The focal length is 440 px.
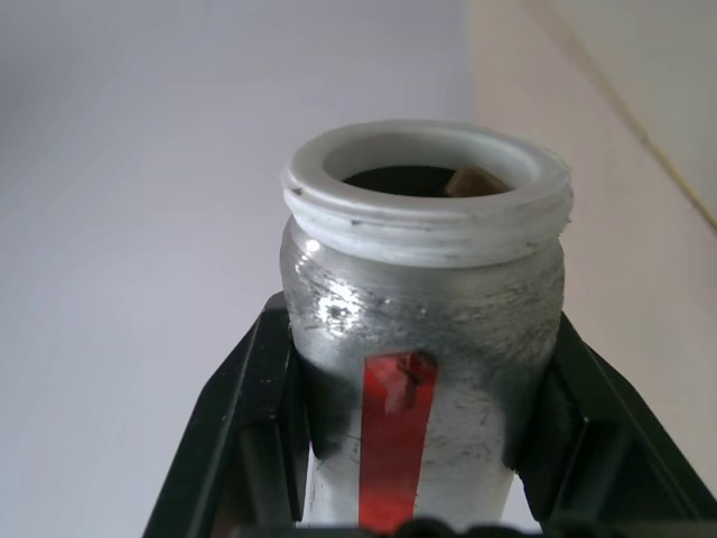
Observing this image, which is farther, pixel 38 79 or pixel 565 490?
pixel 38 79

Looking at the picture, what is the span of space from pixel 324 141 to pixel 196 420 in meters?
0.045

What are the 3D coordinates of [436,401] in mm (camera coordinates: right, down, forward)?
(11, 18, 62)

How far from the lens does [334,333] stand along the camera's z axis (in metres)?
0.061

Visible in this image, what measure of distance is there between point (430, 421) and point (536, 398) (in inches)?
0.75

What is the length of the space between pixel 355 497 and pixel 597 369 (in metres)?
0.045

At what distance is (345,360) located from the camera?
6.2 cm

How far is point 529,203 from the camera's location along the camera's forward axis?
5.3 centimetres

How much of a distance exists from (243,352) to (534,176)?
5.1 centimetres

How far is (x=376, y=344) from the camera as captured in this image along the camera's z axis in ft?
0.194

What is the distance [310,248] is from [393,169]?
22 mm

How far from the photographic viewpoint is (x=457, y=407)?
63 millimetres

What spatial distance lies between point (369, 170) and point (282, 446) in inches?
1.73

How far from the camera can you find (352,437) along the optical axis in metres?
0.069

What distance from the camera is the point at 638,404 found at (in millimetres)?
63

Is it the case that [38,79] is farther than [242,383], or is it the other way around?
[38,79]

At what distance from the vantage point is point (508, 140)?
0.223ft

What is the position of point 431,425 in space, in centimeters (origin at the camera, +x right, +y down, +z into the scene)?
(1.0, 2.2, 6.4)

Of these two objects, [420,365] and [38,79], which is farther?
[38,79]

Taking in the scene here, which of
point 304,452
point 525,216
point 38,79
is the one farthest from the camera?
point 38,79

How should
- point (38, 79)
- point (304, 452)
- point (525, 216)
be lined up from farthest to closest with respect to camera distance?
point (38, 79), point (304, 452), point (525, 216)

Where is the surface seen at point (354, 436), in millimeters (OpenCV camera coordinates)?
(-1, 26, 69)

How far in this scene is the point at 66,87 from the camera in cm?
79.4
